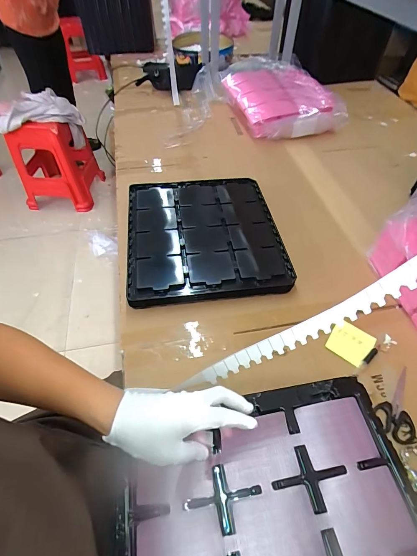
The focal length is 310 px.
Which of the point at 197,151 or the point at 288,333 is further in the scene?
the point at 197,151

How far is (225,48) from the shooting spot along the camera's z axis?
1356mm

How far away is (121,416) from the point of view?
33.2 cm

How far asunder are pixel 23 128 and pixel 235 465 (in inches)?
63.00

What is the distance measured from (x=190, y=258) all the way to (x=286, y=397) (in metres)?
0.346

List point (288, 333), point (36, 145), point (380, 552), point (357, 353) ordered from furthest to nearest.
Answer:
point (36, 145)
point (357, 353)
point (288, 333)
point (380, 552)

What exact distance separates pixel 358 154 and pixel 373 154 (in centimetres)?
4.3

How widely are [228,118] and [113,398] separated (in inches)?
41.02

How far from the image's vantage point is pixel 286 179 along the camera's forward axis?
41.72 inches

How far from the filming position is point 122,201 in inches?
33.76

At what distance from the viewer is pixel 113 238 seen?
5.528ft

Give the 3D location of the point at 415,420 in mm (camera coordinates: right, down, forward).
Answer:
(335, 231, 494)

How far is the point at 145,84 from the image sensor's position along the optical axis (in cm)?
116.0

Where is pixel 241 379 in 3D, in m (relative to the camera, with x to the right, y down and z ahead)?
(0.056, 0.172, 0.515)

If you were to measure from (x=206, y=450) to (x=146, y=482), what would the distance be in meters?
0.075

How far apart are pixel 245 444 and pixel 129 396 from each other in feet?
0.514

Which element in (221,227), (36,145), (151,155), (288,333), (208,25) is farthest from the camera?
(36,145)

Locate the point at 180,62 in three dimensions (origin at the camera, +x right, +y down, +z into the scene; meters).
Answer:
(-0.122, -0.947, 1.341)

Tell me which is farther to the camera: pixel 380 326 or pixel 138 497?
pixel 380 326

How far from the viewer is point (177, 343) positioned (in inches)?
22.44

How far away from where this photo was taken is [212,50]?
4.342 ft

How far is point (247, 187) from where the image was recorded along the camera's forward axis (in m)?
0.826

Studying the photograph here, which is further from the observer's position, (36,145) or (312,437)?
(36,145)
